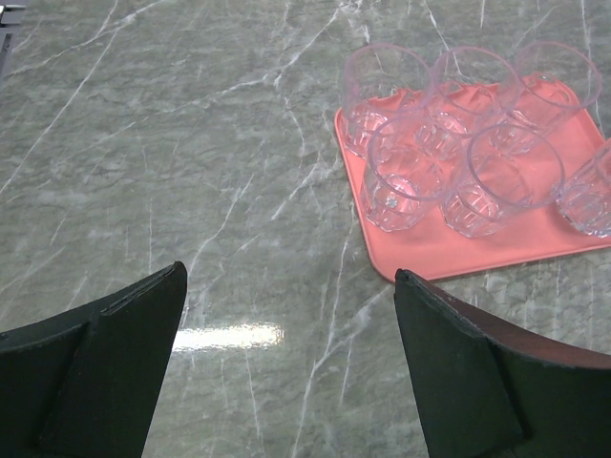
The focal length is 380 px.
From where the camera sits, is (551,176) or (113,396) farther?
(551,176)

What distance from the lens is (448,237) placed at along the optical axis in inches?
15.06

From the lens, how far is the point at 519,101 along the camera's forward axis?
451 mm

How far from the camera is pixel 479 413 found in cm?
7.6

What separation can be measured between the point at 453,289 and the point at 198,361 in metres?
0.250

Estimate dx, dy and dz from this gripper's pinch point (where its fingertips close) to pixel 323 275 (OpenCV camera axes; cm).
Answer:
(2.4, 2.5, 21.5)

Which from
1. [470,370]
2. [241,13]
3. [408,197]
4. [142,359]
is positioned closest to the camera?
[470,370]

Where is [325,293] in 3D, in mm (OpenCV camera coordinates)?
(20, 59, 358)

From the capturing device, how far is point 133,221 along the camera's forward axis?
1.236ft

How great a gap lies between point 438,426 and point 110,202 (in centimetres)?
37.8

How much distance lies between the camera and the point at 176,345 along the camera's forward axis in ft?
1.094

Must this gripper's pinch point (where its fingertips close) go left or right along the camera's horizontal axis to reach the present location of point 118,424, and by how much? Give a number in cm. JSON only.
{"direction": "left", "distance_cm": 4.3}

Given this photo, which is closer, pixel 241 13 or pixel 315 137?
pixel 315 137

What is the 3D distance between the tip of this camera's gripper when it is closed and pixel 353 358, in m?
0.217

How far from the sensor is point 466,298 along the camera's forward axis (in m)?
0.363

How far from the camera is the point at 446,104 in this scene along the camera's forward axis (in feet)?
1.482

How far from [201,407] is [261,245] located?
0.154 metres

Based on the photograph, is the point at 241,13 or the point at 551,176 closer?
the point at 551,176

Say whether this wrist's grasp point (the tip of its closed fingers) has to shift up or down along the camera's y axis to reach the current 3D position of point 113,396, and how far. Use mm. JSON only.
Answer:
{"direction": "down", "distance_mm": 25}

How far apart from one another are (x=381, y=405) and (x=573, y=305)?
0.218 m

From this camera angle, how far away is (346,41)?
486mm

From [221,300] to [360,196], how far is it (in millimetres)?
174

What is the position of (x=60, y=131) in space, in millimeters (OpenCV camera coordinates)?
(-273, -112, 414)

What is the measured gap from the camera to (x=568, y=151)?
0.433 m

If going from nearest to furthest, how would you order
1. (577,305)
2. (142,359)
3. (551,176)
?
(142,359)
(577,305)
(551,176)

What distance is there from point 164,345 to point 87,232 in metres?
0.298

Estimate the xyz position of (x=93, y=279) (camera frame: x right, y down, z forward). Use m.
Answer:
(-0.201, 0.045, 0.353)
